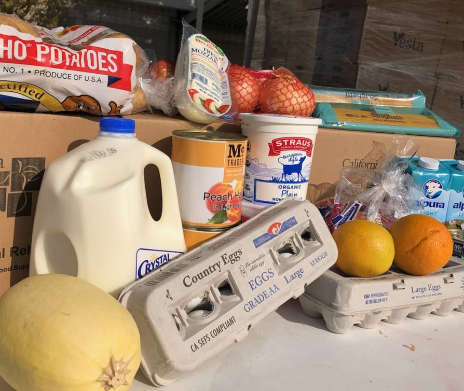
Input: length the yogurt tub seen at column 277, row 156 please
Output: ~0.134 m.
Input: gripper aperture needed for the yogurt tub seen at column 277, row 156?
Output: ~0.093 m.
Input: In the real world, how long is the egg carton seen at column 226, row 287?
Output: ~0.270 m.
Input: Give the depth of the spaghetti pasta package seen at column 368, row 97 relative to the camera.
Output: ~1.166 m.
